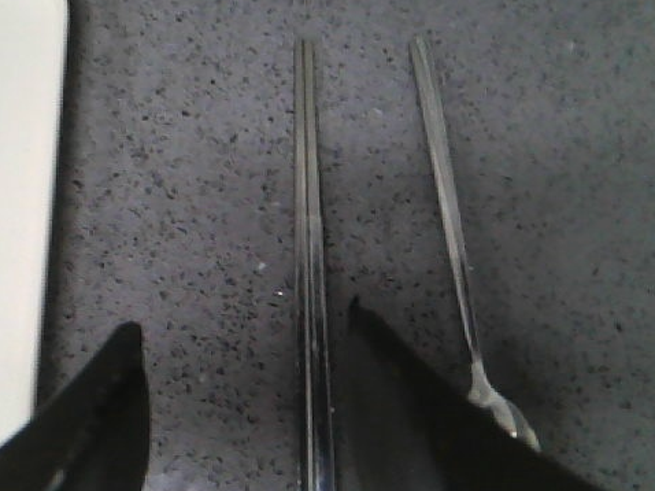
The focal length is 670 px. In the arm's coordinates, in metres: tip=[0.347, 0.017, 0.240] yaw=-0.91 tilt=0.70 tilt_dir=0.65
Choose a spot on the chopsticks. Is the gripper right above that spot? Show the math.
Chopsticks: at (310, 266)
Going straight down, the gripper lands at: (247, 395)
Error right in the picture ≈ 0.024 m
Error up in the picture ≈ 0.044 m
Picture right, in the arm's axes = (cos(yaw), sin(yaw)) = (cos(-0.91), sin(-0.91)) = (0.614, -0.790)
Picture up, in the arm's axes = (-sin(yaw), cos(yaw)) = (0.790, 0.614)
Move = error right * picture right + error up * picture up = 0.024 * (0.614, -0.790) + 0.044 * (0.790, 0.614) = (0.049, 0.008) m
Goal = tip + move = (0.347, 0.017) + (0.049, 0.008) = (0.396, 0.025) m
Distance to move = sqrt(0.049^2 + 0.008^2) = 0.050 m
Lined up (within 0.02 m)? 0.050 >= 0.02, so no
